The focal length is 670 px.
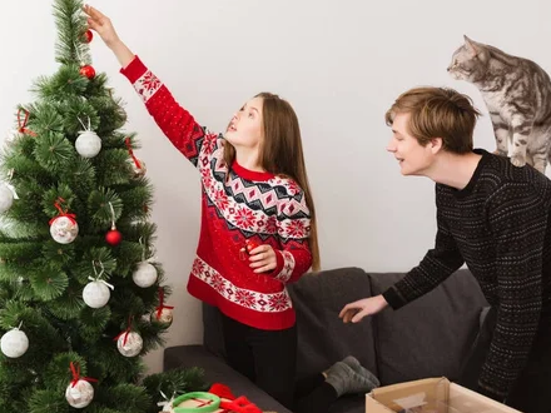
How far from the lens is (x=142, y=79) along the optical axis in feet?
6.85

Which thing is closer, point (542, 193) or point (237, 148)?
point (542, 193)

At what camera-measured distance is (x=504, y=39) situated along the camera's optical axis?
3.21 meters

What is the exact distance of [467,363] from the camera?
2.09 metres

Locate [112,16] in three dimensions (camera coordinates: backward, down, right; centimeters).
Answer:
(-237, -68, -58)

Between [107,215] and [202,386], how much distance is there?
626 mm

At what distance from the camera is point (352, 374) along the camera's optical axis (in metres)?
2.48

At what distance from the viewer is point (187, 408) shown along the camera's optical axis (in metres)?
1.60

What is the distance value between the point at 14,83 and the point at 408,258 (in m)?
1.87

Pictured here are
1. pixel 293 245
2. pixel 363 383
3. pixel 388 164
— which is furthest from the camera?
pixel 388 164

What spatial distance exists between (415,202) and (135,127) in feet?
4.52

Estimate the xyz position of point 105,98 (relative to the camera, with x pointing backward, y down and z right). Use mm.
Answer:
(-1780, -291, -456)

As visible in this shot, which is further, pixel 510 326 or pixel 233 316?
pixel 233 316

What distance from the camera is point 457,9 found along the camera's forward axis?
3091mm

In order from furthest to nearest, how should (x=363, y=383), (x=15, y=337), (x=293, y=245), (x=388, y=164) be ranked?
(x=388, y=164) > (x=363, y=383) > (x=293, y=245) > (x=15, y=337)

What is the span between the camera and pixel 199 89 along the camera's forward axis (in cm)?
255

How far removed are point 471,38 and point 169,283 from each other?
70.8 inches

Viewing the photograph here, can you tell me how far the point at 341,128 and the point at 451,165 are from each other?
113cm

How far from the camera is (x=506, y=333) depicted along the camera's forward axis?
1.66 meters

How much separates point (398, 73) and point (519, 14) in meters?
0.74

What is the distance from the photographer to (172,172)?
8.33ft

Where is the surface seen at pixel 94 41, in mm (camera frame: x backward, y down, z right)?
(-2329, -579, -637)
